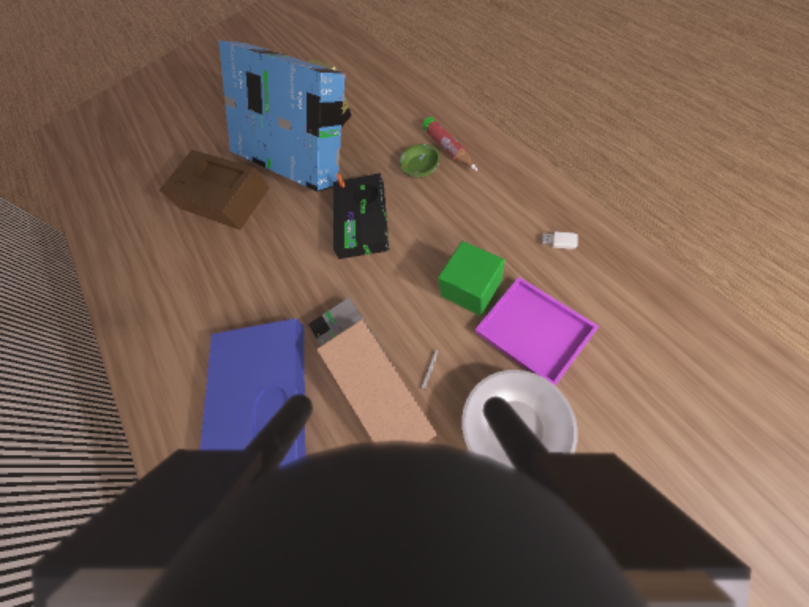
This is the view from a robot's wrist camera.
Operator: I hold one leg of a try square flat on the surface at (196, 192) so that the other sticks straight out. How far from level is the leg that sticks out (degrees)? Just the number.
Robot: 89
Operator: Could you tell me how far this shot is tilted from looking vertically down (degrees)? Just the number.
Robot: 26
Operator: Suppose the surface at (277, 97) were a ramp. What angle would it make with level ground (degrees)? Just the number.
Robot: 55
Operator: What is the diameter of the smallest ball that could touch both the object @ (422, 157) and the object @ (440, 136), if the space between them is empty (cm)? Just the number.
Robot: 1
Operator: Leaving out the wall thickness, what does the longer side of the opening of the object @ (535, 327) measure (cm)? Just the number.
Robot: 9
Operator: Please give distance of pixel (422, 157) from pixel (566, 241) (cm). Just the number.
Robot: 22
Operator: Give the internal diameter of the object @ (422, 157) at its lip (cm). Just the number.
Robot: 5
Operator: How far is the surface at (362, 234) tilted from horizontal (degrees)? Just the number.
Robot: 0
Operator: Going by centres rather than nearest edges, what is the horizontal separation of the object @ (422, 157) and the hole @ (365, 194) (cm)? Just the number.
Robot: 9
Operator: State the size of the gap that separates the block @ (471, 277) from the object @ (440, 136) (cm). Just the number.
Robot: 13
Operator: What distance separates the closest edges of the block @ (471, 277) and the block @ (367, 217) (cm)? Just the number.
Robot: 9
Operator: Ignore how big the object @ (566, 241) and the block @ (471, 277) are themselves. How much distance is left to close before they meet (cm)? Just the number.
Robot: 6
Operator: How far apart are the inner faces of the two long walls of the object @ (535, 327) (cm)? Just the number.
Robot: 7
